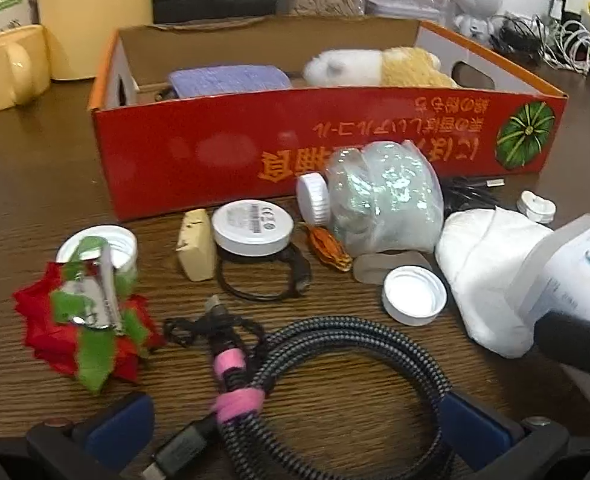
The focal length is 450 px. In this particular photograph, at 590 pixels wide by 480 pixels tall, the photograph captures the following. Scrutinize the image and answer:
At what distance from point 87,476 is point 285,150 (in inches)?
8.18

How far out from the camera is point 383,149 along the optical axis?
21.8cm

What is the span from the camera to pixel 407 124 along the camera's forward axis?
263mm

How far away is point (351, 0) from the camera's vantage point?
57.2cm

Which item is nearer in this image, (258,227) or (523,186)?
(258,227)

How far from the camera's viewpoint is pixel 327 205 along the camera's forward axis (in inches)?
9.23

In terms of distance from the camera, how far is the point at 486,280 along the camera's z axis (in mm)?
207

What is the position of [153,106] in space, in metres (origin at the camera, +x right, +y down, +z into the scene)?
(-0.070, -0.067, 0.210)

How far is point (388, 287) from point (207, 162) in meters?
0.12

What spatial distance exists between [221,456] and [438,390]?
0.280ft

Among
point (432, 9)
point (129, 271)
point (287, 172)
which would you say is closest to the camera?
point (129, 271)

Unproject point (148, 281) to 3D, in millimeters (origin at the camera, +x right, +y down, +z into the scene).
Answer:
(-72, 20, 215)

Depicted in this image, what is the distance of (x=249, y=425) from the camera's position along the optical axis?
0.463 feet

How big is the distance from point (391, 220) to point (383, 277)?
0.03 meters

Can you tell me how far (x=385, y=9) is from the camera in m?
0.59

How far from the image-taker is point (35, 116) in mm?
388

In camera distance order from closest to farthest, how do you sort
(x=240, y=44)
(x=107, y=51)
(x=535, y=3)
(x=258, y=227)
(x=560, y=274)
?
1. (x=560, y=274)
2. (x=258, y=227)
3. (x=107, y=51)
4. (x=240, y=44)
5. (x=535, y=3)

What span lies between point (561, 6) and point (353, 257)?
836 millimetres

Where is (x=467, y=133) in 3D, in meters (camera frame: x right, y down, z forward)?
(0.115, -0.073, 0.282)

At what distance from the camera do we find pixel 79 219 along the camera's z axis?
0.25m

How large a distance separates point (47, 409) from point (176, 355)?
0.06 meters

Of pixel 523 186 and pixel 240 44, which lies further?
pixel 240 44

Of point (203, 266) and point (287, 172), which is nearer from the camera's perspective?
point (203, 266)
